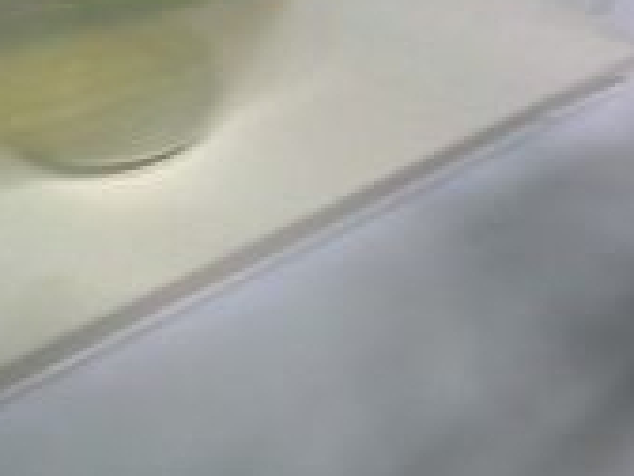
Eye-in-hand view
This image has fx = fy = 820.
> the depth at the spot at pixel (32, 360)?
The camera is 14.8 cm from the spot at pixel (32, 360).
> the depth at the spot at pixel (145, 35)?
The camera is 21.5 cm from the spot at pixel (145, 35).
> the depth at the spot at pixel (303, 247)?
The camera is 20.2 cm from the spot at pixel (303, 247).
